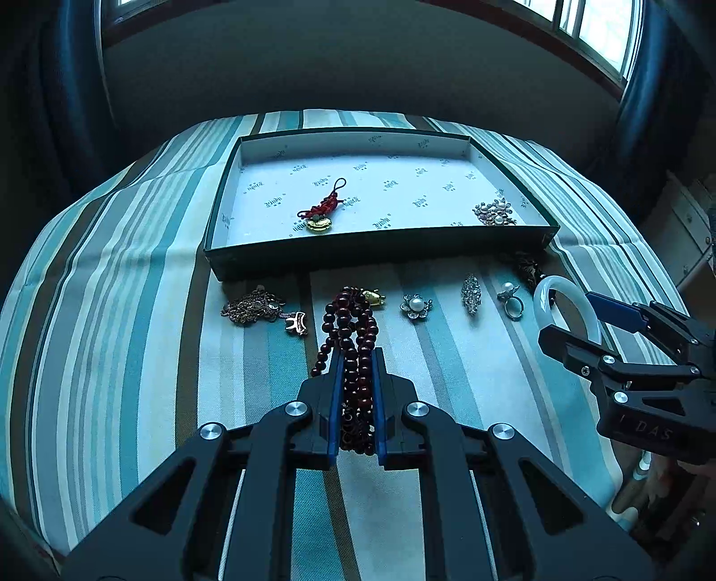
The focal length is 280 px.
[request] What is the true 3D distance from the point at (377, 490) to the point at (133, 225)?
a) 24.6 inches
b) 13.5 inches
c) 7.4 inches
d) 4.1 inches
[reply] b)
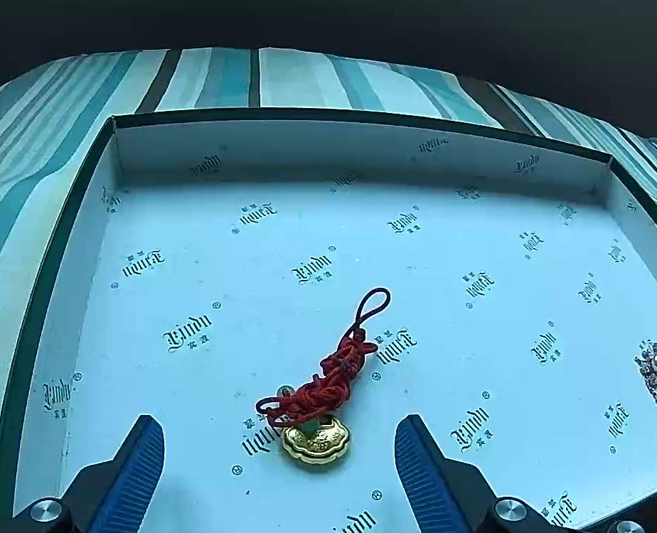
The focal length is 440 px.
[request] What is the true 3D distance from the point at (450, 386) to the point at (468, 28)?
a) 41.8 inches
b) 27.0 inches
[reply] b)
